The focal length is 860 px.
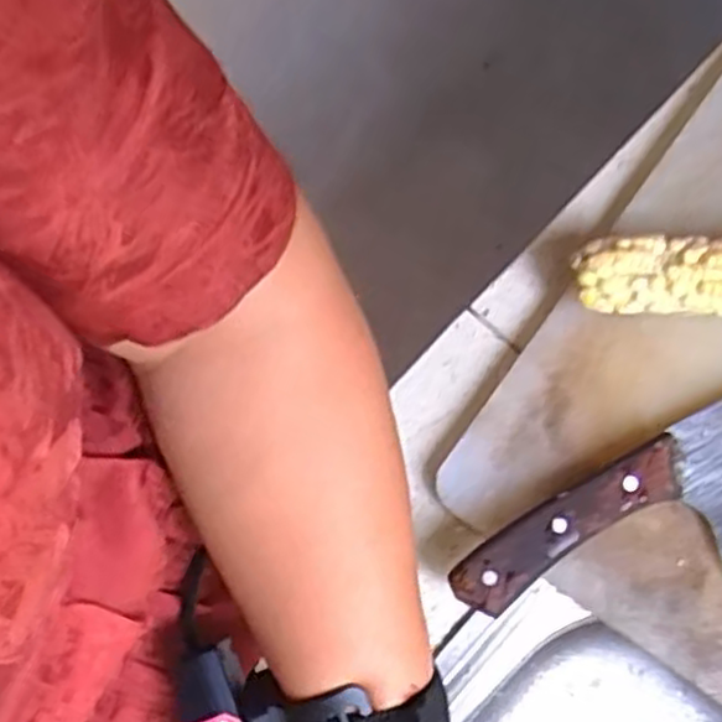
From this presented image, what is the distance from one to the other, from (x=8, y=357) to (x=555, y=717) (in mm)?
516

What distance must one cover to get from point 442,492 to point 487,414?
0.154 ft

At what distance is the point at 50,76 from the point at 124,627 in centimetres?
18.9

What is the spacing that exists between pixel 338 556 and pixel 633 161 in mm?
317

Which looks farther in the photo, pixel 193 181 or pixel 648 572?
pixel 648 572

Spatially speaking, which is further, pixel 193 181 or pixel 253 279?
pixel 253 279

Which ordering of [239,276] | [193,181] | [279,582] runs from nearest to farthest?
1. [193,181]
2. [239,276]
3. [279,582]

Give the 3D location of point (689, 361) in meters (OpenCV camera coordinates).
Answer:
(0.175, 0.000, 0.432)

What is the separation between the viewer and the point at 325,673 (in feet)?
0.944

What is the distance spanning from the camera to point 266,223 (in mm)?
258

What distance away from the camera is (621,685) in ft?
1.881

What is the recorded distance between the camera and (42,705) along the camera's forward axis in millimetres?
288

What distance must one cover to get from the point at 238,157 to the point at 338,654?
0.160 m

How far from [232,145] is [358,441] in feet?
0.343

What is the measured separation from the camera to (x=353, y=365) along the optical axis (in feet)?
0.949

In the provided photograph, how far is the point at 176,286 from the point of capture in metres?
0.241

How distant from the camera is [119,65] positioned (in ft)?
0.659

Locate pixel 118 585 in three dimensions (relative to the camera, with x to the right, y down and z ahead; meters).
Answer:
(-0.078, 0.075, 0.301)

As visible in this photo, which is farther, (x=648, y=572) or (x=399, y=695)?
(x=648, y=572)

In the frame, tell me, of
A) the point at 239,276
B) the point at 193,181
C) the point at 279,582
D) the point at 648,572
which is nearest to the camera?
the point at 193,181

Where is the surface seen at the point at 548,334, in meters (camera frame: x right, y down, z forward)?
(0.101, -0.014, 0.448)

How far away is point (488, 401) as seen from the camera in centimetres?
44.8

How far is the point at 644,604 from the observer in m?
0.404
